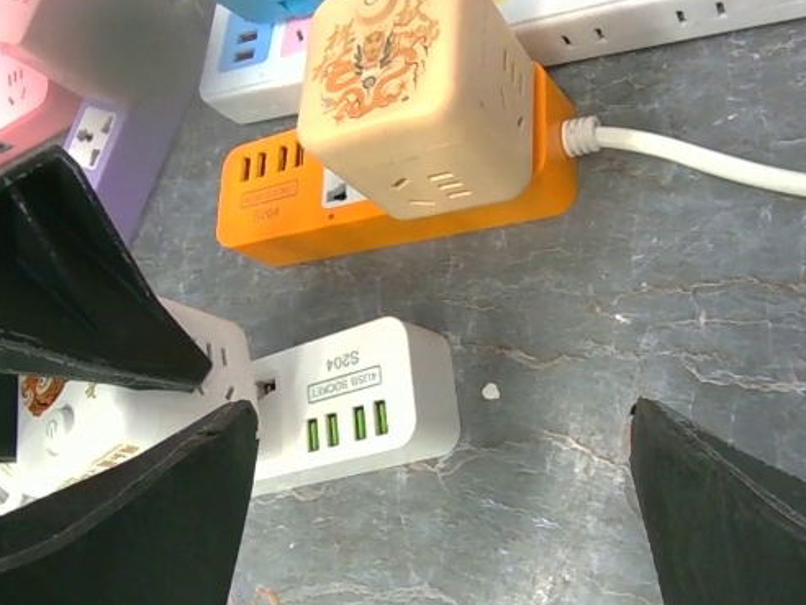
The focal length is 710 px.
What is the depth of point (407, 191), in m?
0.23
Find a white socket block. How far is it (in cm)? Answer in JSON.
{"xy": [372, 373], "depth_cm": 25.7}
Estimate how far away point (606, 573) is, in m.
0.23
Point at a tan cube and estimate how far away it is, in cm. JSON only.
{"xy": [415, 112], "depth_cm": 19.3}
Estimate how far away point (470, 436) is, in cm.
26.6
